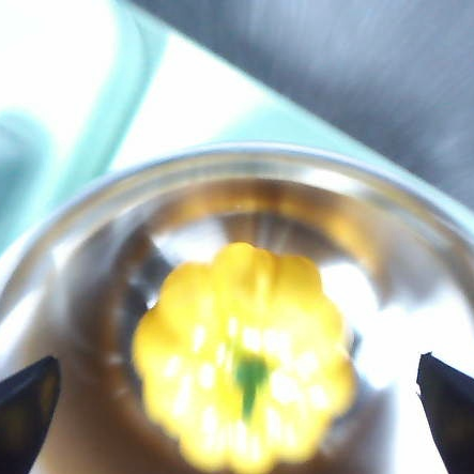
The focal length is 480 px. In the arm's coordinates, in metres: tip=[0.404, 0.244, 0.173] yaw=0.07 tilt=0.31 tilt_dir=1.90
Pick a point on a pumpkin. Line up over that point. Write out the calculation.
Pumpkin: at (245, 369)
Spot straight below the gripper: (247, 341)
Gap right in the image ≈ -0.001 m
Gap up in the image ≈ -0.010 m
Image right, in the arm's axes = (cos(yaw), sin(yaw)) = (cos(0.07), sin(0.07)) = (0.998, 0.070)
Image up, in the arm's axes = (-sin(yaw), cos(yaw)) = (-0.070, 0.998)
Move = gap right × image right + gap up × image up = -0.001 × (0.998, 0.070) + (-0.010) × (-0.070, 0.998) = (0.000, -0.010) m
New position = tip + move = (0.404, 0.244) + (0.000, -0.010) = (0.404, 0.234) m
Distance to move = √(0.000² + (-0.010)²) = 0.010 m
Lined up before moving (within 0.02 m)? 0.010 < 0.02, so yes
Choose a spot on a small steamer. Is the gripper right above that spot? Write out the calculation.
Small steamer: at (78, 277)
Spot straight below the gripper: (247, 341)
Gap right in the image ≈ -0.064 m
Gap up in the image ≈ 0.016 m
Image right, in the arm's axes = (cos(yaw), sin(yaw)) = (cos(0.07), sin(0.07)) = (0.998, 0.070)
Image up, in the arm's axes = (-sin(yaw), cos(yaw)) = (-0.070, 0.998)
Move = gap right × image right + gap up × image up = -0.064 × (0.998, 0.070) + 0.016 × (-0.070, 0.998) = (-0.065, 0.011) m
New position = tip + move = (0.404, 0.244) + (-0.065, 0.011) = (0.339, 0.255) m
Distance to move = √((-0.065)² + 0.011²) = 0.066 m
Lined up (within 0.02 m)? 0.066 ≥ 0.02, so no
